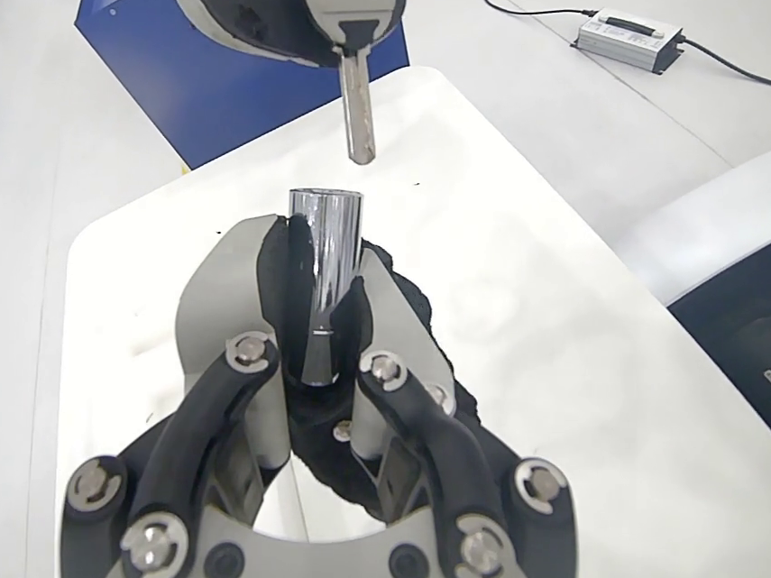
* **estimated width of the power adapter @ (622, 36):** 14.8 cm.
